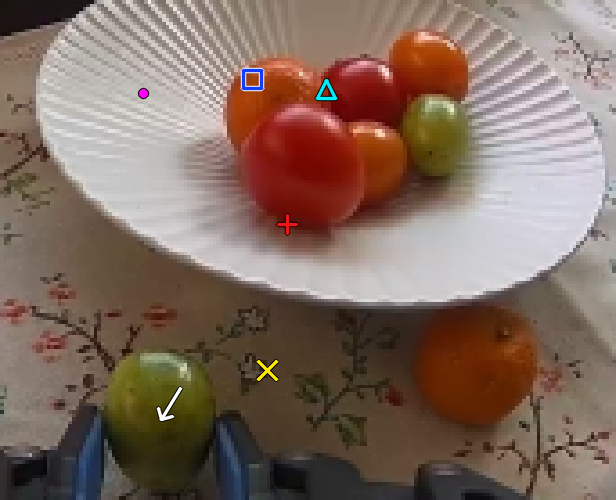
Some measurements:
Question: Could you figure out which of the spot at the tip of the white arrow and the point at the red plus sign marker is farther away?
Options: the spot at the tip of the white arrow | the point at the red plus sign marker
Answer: the point at the red plus sign marker

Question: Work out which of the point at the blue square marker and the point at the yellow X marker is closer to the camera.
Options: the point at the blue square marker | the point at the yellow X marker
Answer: the point at the yellow X marker

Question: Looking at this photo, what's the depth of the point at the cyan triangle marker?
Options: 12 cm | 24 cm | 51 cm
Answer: 24 cm

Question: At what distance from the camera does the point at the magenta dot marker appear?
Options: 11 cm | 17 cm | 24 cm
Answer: 24 cm

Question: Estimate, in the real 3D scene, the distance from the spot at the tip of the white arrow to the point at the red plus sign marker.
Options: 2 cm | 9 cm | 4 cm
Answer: 9 cm

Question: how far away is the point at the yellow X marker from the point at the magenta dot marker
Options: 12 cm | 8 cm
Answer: 12 cm

